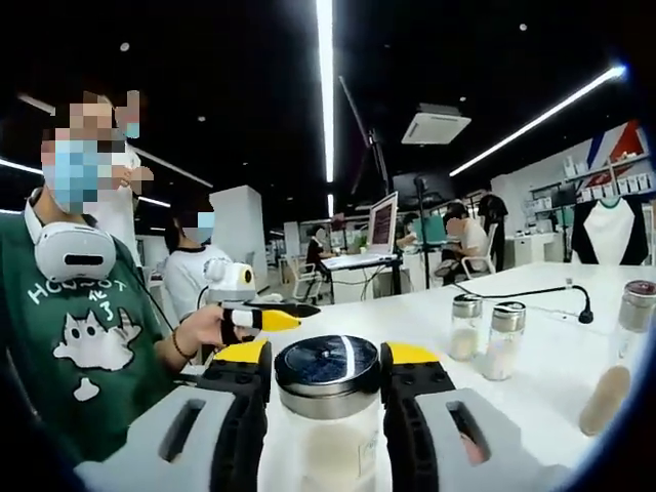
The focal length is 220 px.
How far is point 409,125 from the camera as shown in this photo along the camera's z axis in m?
2.657

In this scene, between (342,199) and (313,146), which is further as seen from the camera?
(342,199)

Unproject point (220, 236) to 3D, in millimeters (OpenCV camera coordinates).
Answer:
(-2061, -189, 3919)

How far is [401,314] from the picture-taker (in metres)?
0.490

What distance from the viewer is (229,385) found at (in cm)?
6.3

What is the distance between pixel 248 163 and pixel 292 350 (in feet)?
13.409

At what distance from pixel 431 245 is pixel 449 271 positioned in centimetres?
41.3

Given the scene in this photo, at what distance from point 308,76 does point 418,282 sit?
2.470m

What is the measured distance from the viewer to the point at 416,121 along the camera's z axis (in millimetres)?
2389

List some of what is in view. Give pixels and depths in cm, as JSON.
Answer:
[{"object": "upright seasoning bottle", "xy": [328, 415], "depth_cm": 7.6}]

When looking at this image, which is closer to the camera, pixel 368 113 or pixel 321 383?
pixel 321 383

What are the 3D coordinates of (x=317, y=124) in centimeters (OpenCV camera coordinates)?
(-12.1, -174.6, 277.1)

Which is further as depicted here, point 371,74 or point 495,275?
point 371,74

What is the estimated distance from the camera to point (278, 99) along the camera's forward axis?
6.924 ft

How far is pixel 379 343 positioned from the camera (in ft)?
1.152

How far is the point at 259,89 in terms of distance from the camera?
6.098ft

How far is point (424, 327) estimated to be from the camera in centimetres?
38.0

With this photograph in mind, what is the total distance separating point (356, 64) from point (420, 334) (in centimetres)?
240.9
